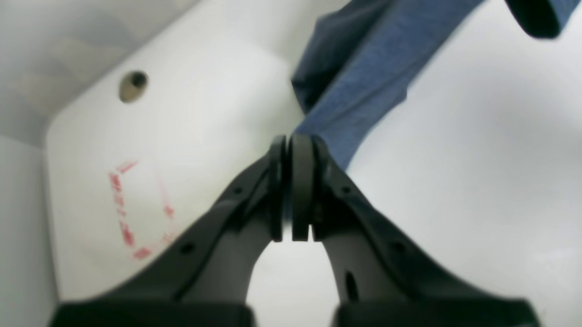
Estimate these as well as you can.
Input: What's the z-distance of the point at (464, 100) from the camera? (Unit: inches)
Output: 10.4 inches
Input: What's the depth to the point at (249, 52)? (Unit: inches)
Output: 15.7 inches
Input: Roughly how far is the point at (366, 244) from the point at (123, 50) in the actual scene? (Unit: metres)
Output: 0.641 metres
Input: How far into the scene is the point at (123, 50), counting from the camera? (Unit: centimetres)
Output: 51.2 centimetres
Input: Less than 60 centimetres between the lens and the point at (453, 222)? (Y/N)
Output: Y
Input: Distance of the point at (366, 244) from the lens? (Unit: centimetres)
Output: 6.7 centimetres
